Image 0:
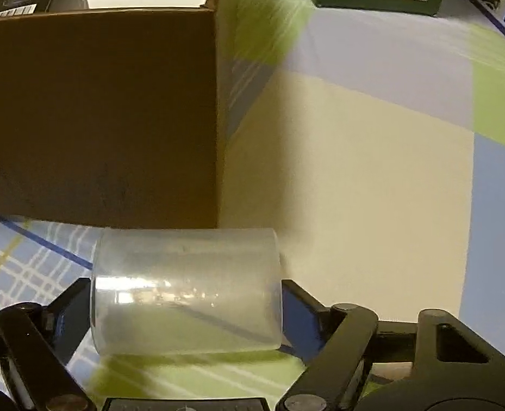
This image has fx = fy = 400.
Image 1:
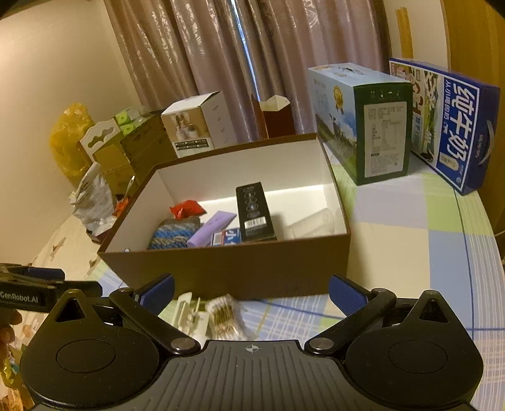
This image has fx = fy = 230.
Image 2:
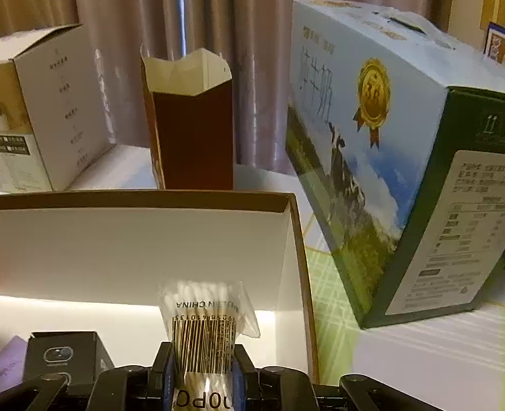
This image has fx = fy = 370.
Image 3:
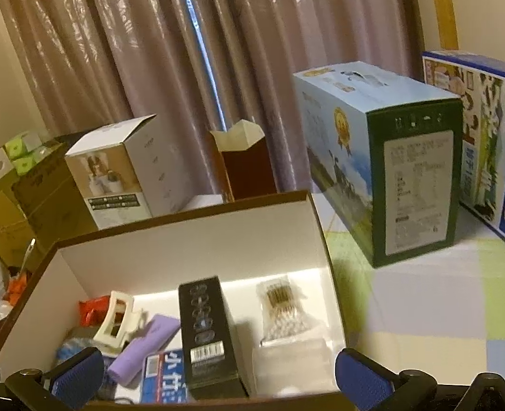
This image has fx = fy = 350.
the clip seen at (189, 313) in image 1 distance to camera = 28.9cm
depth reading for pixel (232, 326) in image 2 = 13.1cm
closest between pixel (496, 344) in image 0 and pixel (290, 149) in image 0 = pixel (496, 344) in image 0
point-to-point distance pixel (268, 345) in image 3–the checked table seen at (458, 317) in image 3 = 21.9cm
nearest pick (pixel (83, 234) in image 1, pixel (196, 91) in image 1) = pixel (83, 234) in image 1
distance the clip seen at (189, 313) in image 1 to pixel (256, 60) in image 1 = 136.4cm
